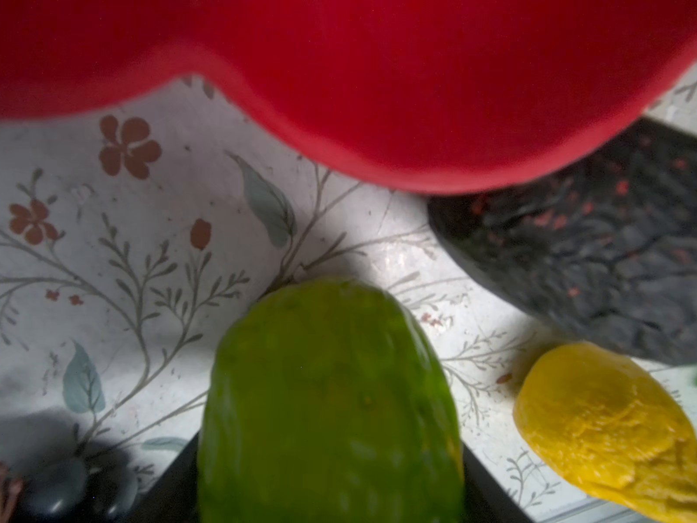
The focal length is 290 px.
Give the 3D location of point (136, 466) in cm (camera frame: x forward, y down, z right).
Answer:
(11.9, 8.3, -9.3)

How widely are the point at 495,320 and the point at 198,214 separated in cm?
12.5

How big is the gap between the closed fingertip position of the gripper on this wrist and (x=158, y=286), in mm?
70

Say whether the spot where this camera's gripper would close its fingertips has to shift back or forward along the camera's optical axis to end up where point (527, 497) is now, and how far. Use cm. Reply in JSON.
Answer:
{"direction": "forward", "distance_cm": 10.7}

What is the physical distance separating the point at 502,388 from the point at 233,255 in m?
0.142

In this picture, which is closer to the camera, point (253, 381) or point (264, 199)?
point (253, 381)

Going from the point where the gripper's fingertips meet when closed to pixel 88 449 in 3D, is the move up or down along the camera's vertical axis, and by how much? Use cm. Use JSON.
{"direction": "down", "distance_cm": 2.1}

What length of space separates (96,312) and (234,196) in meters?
0.061

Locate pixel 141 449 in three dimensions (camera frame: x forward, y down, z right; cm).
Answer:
(11.7, 7.5, -8.8)

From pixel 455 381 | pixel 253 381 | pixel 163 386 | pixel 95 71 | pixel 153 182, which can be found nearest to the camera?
pixel 95 71

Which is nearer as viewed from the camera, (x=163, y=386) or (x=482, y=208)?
(x=482, y=208)

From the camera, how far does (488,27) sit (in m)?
0.059

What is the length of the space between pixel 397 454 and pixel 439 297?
0.075 metres

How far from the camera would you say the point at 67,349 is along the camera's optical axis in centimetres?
9.4

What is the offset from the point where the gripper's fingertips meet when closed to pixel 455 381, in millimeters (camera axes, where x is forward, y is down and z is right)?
(50, 2, 59)

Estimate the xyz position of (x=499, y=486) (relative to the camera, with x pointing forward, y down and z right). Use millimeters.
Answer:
(69, 47, 33)

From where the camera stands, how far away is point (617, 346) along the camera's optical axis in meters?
0.080

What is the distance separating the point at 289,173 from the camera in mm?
91

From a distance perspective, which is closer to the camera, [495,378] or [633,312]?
[633,312]

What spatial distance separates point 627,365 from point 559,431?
0.036 metres

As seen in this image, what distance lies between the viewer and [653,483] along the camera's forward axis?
0.347ft

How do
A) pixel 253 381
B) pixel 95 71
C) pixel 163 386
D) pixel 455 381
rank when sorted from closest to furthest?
pixel 95 71 → pixel 253 381 → pixel 163 386 → pixel 455 381

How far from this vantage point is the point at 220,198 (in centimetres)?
8.8

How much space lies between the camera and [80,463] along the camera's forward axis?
0.097m

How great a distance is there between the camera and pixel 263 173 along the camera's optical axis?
89 mm

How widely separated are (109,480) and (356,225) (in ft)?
0.426

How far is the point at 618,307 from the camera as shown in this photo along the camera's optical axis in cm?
7.1
